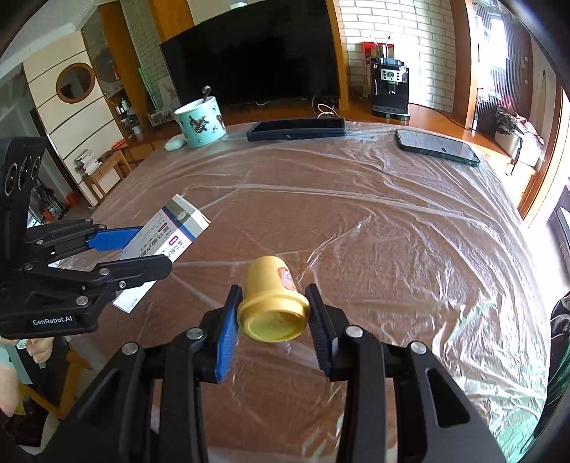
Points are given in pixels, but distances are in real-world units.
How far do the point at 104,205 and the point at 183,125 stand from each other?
0.731 ft

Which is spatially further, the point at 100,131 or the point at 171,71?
the point at 100,131

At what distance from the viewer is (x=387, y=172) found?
0.226 m

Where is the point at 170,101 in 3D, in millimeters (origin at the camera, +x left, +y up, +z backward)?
(1093, 1443, -1769)

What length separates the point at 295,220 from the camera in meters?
0.205

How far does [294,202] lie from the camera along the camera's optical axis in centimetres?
22.1

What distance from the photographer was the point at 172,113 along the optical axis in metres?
1.631

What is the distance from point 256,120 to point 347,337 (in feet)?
4.578

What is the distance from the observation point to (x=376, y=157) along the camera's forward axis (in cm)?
25.1

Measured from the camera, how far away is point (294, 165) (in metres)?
0.266

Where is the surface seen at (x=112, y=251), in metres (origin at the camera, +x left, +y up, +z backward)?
(0.216, -0.017, -0.233)

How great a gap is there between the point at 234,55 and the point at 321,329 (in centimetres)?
157.0

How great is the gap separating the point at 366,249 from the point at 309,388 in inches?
4.55

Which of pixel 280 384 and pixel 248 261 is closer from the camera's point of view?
pixel 280 384

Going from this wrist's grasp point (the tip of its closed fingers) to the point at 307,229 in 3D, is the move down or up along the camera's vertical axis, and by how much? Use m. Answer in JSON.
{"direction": "up", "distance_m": 0.045}

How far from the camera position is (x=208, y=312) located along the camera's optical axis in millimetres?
95

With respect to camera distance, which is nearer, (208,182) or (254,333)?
(254,333)

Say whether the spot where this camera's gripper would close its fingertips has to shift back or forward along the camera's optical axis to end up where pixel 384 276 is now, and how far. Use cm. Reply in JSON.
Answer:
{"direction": "forward", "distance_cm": 2.1}

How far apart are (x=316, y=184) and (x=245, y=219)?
8.7 centimetres

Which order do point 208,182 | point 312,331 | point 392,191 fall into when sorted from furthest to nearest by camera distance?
point 208,182
point 392,191
point 312,331

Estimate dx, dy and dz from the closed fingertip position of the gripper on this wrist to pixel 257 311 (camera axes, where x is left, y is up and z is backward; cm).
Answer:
(0.9, 0.4, 3.3)

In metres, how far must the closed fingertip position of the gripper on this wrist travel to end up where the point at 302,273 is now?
0.045

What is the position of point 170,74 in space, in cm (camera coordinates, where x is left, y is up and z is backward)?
(81.0, 128.2, -119.1)

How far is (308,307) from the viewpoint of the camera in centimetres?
10.1

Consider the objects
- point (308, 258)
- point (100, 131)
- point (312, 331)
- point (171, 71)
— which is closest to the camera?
point (312, 331)

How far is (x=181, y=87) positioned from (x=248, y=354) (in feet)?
6.060

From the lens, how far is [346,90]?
1.033 meters
